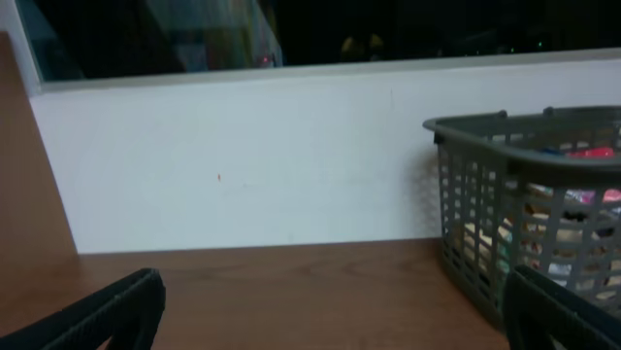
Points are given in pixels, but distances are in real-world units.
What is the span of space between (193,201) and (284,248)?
22.2 centimetres

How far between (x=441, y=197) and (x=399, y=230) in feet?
0.621

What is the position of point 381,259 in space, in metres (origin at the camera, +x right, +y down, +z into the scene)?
(0.139, 0.169, 0.636)

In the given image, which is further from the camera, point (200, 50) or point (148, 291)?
point (200, 50)

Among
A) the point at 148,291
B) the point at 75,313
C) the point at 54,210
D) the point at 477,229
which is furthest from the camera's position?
the point at 54,210

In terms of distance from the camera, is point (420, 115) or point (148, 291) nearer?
point (148, 291)

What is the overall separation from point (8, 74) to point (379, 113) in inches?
27.70

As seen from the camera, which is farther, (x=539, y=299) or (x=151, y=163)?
(x=151, y=163)

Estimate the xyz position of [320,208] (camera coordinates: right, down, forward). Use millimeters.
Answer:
(17, 72, 685)

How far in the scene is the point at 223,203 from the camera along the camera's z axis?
682mm

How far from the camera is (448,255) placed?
545 mm

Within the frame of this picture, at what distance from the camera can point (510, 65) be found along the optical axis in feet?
1.980

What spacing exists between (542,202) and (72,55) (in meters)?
0.845

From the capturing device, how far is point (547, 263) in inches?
13.83

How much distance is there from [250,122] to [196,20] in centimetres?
22.8

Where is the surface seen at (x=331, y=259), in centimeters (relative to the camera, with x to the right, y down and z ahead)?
(3.8, 17.1, 64.6)

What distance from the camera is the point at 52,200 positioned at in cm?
65.7

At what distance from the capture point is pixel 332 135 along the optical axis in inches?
25.05

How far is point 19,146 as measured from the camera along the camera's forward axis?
1.937 ft

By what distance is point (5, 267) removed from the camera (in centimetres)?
55.4

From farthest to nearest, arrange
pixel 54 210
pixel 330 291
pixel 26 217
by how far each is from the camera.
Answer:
pixel 54 210 > pixel 26 217 > pixel 330 291

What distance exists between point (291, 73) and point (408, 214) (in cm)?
38.7

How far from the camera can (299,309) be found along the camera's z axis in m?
0.512
